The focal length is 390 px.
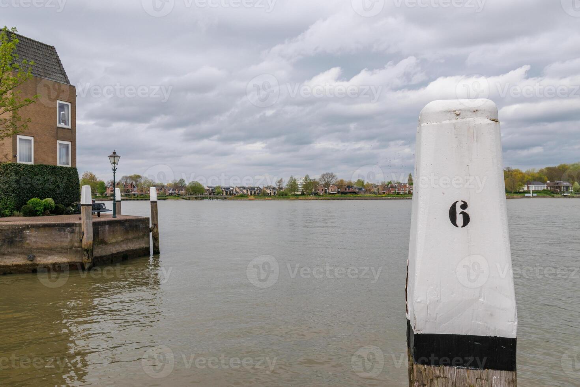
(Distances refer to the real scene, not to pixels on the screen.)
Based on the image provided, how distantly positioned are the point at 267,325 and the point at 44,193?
2137 cm

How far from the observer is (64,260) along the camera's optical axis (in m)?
16.7

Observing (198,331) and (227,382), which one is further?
(198,331)

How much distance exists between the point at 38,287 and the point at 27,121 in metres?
12.6

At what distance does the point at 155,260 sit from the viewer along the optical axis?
21625 millimetres

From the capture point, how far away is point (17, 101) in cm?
2381

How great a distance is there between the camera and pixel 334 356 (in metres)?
8.39

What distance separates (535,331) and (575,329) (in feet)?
3.80

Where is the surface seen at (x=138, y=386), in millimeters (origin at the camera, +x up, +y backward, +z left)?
(-3427, -6973, 2696)

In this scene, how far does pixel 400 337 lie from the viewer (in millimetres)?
9672

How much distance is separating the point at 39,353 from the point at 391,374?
7.36 m

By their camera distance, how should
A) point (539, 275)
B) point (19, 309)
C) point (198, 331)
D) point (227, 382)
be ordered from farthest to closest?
point (539, 275) → point (19, 309) → point (198, 331) → point (227, 382)

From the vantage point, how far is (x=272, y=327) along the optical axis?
10.3 metres

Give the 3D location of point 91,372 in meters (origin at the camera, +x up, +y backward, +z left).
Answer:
(-3.46, -7.55, 3.84)

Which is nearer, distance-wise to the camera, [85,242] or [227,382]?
[227,382]

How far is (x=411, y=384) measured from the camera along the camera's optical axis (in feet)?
6.66

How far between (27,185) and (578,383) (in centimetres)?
2770

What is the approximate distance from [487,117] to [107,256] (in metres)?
19.6

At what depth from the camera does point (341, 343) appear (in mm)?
9203

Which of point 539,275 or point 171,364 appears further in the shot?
point 539,275

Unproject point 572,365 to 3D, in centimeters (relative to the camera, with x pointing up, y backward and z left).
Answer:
(-344, -784, -567)

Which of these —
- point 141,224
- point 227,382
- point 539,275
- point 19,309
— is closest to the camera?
point 227,382

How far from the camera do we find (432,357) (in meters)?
1.94
